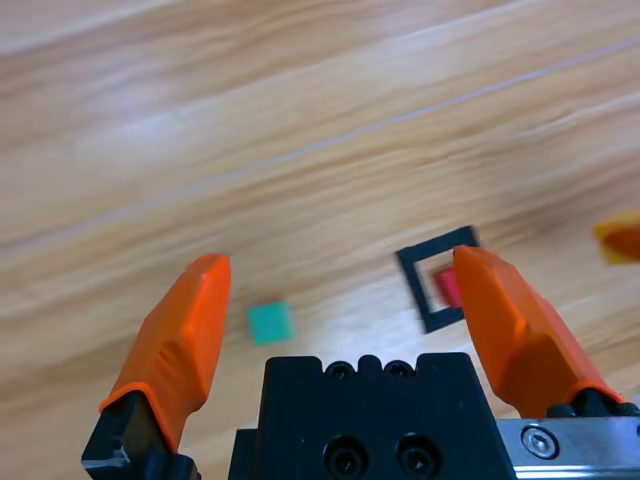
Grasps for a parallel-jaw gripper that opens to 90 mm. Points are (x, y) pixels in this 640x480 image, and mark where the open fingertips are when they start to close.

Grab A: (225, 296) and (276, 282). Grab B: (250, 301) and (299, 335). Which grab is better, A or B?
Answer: B

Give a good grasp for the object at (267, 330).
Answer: [[246, 327], [298, 316]]

